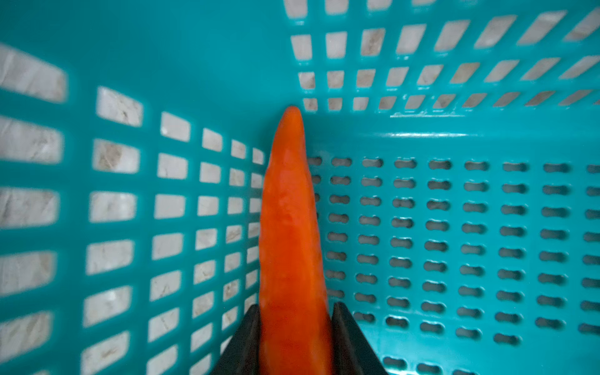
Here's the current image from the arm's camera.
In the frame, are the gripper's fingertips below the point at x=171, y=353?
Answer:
No.
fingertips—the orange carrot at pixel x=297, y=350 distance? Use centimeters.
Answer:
~2.0 cm.
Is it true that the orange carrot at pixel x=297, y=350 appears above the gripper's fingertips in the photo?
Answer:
No.
